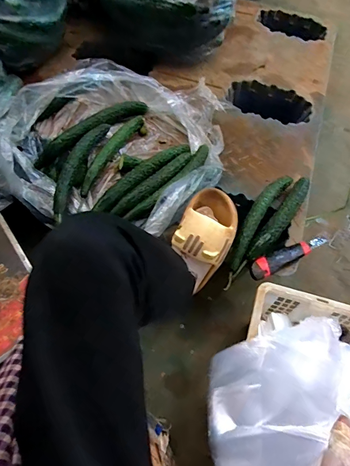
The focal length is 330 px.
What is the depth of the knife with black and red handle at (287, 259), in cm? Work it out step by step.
Opposite edges: (251, 277), (322, 237)
Real span ≈ 16.8 cm
Span in pixels = sqrt((322 - 251)^2 + (277 - 237)^2) = 81 px
Distance = focal length * real span / span in pixels = 330 * 16.8 / 81 = 68.4 cm
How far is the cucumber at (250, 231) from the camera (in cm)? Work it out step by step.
Opposite edges: (291, 177), (224, 289)
Real span ≈ 28.0 cm
Span in pixels = sqrt((291 - 224)^2 + (289 - 177)^2) = 131 px
Distance = focal length * real span / span in pixels = 330 * 28.0 / 131 = 70.5 cm
